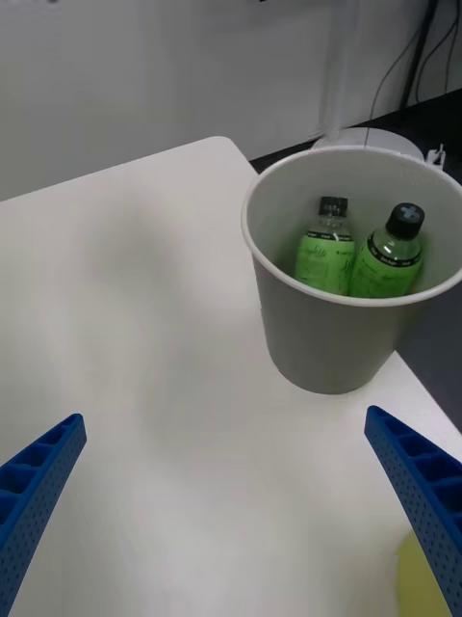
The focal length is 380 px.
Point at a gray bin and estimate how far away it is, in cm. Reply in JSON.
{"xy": [312, 339], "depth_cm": 36.0}
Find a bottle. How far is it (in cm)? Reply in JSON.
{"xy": [390, 260], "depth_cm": 38.0}
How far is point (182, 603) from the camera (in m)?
0.366
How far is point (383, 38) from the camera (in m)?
1.739
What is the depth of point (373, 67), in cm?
184.7
